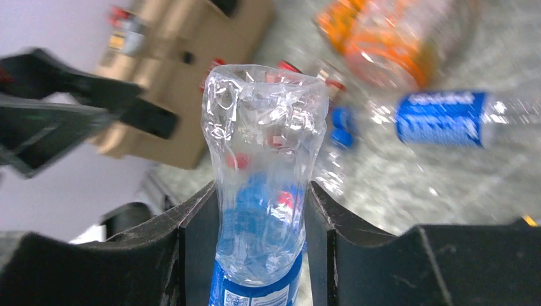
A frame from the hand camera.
The nearer to the camera, of the bottle located at (265, 103) and the blue label located at (438, 116), is the bottle.
Edge to edge, the blue label located at (438, 116) spans 5.1cm.
